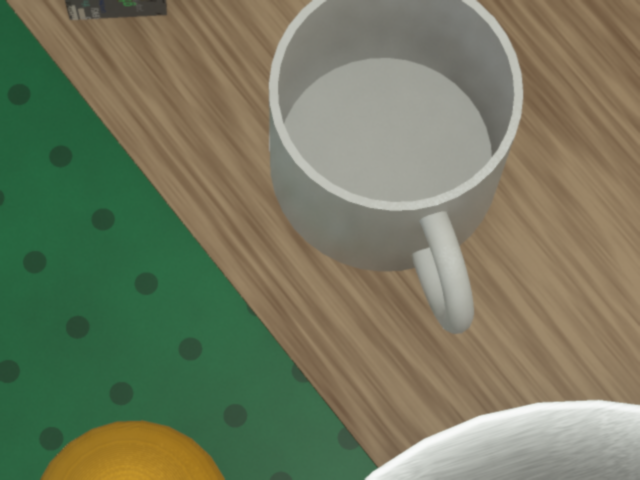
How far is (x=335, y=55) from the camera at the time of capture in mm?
727

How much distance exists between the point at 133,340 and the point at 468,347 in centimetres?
12.3

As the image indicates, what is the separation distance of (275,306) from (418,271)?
56mm

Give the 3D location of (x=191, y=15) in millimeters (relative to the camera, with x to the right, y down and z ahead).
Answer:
(-50, -87, 750)

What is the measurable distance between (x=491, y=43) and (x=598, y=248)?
3.82 inches

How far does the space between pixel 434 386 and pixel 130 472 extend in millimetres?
128

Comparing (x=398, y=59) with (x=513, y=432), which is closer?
(x=513, y=432)

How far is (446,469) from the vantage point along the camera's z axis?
68.4 centimetres

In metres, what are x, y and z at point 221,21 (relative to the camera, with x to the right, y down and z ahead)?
(-0.038, -0.084, 0.749)

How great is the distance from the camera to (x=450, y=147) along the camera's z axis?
73.2 cm

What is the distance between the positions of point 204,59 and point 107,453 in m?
0.17

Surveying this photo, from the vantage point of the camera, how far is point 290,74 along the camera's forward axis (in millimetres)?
699

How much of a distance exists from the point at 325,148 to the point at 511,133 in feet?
0.32

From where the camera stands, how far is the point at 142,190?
28.81 inches

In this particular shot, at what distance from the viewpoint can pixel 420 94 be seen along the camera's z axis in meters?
0.74

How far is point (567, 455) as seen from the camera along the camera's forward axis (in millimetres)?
688

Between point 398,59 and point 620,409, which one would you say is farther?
point 398,59

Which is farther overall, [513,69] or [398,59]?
[398,59]

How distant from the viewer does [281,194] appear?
2.334 ft

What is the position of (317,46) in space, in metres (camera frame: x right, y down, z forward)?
(-0.001, -0.070, 0.706)

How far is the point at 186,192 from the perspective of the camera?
2.393 ft
